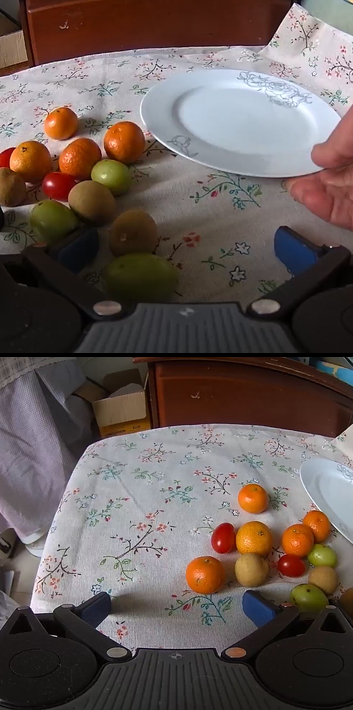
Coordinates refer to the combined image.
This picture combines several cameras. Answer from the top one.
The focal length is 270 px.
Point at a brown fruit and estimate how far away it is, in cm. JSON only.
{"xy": [133, 233], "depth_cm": 13.2}
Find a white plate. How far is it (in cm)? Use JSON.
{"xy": [240, 122], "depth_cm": 25.1}
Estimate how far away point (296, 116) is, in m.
0.266
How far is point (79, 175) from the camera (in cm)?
18.0
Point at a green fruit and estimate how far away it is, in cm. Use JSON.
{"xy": [142, 277], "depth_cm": 11.2}
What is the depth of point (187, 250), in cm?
14.8
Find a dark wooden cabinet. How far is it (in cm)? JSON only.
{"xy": [153, 13], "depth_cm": 35.9}
